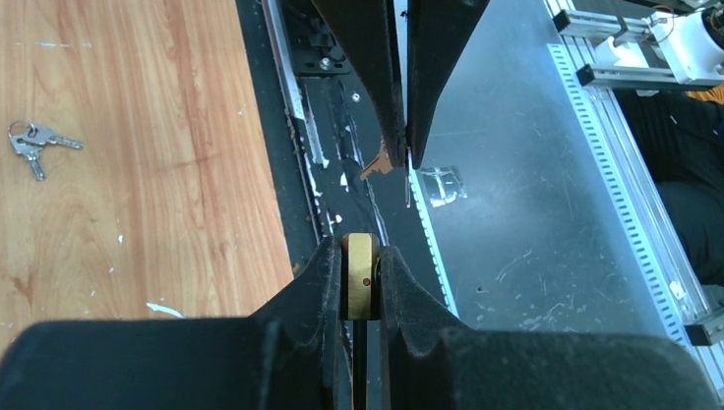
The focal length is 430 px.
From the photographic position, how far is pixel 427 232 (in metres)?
0.473

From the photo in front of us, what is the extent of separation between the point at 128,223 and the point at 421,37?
0.338 meters

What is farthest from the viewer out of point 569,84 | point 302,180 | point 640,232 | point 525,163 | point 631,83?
point 631,83

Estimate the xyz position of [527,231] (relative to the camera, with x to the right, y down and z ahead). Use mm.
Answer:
(210, 34, 537)

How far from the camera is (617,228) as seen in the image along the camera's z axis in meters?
0.615

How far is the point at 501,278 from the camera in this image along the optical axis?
19.50 inches

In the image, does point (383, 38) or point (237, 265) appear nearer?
point (383, 38)

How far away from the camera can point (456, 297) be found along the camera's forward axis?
462mm

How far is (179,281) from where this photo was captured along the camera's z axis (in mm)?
358

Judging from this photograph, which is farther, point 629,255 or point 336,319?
point 629,255

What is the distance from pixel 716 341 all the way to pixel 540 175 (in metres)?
0.347

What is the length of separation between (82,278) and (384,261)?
0.308 m

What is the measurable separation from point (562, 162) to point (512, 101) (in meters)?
0.115

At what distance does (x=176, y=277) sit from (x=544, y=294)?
1.352ft

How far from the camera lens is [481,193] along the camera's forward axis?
1.729 ft

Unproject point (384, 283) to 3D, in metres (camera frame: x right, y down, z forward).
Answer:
(0.006, 0.020, 0.107)

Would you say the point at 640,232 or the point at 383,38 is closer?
the point at 383,38

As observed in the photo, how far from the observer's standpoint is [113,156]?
0.368 m

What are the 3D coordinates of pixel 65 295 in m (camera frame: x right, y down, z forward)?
(-0.226, 0.069, 0.322)

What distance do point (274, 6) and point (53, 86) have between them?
0.786 feet

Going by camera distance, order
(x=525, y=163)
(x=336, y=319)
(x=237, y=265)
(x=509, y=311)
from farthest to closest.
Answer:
(x=525, y=163) > (x=509, y=311) > (x=237, y=265) > (x=336, y=319)

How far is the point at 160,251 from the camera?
1.180ft

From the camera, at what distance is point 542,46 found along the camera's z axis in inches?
27.08
